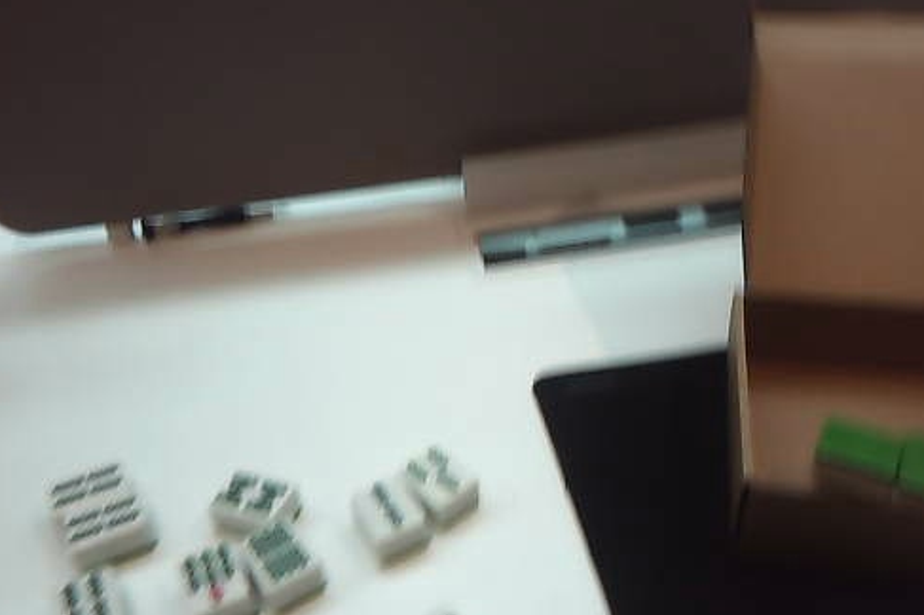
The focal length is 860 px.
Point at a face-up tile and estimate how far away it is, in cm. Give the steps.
Pixel: (283, 560)
Edge pixels: (270, 527), (297, 601)
Apparent span = √((297 − 270)² + (601 − 527)²) = 79 px
Real span ≈ 4.7 cm
Depth = focal length × real span ÷ apparent span = 860 × 4.7 ÷ 79 = 51.2 cm
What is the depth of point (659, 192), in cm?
86.1
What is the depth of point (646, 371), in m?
0.633
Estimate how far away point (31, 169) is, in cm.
76.0
